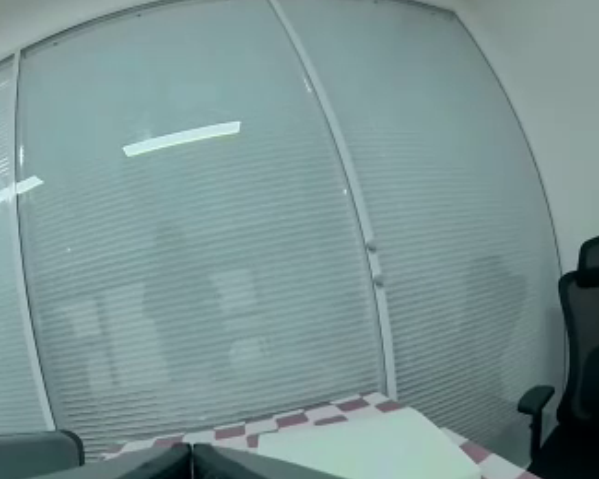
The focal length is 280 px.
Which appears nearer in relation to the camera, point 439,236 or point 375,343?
point 375,343

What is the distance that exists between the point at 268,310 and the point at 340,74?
906 mm

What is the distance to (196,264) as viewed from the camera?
773 mm

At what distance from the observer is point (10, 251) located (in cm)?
58.9

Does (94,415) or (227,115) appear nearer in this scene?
(94,415)

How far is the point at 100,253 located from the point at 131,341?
295 mm

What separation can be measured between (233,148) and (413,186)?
2.041ft

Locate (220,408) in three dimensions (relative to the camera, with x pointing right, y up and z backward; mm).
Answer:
(-204, -490, -696)

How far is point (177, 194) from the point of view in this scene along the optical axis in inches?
31.69

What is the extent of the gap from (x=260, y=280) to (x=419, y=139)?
2.633 feet

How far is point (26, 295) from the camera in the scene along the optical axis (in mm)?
574

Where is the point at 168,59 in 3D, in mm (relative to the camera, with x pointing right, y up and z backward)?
(-422, 701, -923)

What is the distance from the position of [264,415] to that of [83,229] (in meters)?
0.81

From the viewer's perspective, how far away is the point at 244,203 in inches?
33.74

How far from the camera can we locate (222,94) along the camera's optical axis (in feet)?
3.06

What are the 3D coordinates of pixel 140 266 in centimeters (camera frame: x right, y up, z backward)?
(-45.4, -6.5, -72.3)

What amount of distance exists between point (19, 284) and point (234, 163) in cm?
81.2

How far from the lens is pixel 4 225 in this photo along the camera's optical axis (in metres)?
0.60

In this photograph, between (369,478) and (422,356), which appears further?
(422,356)

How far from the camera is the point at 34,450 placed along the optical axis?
4.6 cm

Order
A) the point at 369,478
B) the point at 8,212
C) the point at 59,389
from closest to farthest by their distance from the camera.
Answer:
the point at 369,478
the point at 59,389
the point at 8,212

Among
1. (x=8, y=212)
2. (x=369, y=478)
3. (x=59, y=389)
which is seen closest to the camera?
(x=369, y=478)

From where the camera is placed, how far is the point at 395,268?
3.079 ft
